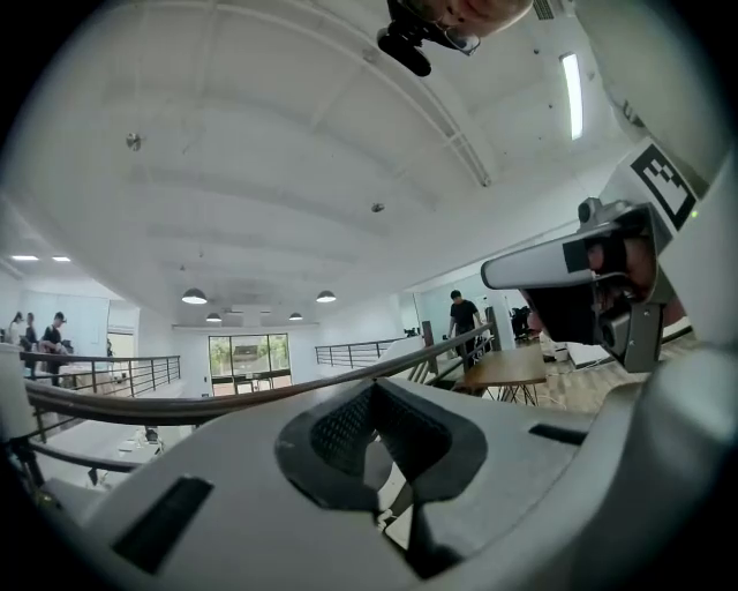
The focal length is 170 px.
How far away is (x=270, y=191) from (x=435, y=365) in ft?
15.826

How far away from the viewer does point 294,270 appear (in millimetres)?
5035

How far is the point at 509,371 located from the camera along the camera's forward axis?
3.441 ft

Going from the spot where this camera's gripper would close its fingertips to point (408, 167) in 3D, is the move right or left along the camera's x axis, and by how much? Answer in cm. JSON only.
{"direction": "right", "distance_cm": 62.1}

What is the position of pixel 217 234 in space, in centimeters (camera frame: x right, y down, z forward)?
(-339.5, -130.3, 301.0)

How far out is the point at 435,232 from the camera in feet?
11.725

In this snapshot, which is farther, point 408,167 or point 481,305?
point 481,305

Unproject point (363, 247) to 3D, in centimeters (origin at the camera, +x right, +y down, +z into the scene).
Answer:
(-20.1, -130.8, 483.4)

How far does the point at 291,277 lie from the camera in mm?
5099

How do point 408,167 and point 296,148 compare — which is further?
point 408,167

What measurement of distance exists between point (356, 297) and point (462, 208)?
3.662 meters

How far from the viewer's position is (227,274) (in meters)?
4.202

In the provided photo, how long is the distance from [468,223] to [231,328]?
7690 mm

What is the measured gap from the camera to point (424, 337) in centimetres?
382.7

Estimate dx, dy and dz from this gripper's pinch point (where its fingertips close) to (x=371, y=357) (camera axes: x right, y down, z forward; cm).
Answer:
(2.2, 186.1, 494.9)

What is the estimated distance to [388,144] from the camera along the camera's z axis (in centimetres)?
206.2

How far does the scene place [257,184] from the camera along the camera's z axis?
2.313 m

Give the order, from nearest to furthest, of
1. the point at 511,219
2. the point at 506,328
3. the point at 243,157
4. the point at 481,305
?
the point at 243,157, the point at 511,219, the point at 506,328, the point at 481,305

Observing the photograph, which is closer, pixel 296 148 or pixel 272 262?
pixel 296 148

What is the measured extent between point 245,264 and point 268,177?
2819 mm

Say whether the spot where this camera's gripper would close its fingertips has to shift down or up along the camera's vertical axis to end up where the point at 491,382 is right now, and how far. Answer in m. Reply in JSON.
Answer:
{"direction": "down", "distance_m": 0.550}

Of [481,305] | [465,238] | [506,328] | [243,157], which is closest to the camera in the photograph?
[243,157]

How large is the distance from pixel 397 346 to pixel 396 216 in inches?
110.80

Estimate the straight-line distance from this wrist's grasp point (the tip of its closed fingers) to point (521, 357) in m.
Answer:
1.869

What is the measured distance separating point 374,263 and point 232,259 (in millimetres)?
3818

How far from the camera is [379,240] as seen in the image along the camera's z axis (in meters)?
4.616

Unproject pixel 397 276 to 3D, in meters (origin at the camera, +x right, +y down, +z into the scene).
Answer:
(0.659, -0.432, 4.307)
